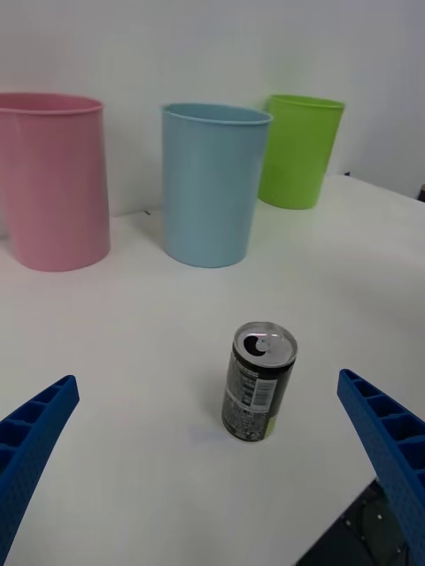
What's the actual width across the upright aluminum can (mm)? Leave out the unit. 51
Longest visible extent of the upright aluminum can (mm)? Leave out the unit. 113
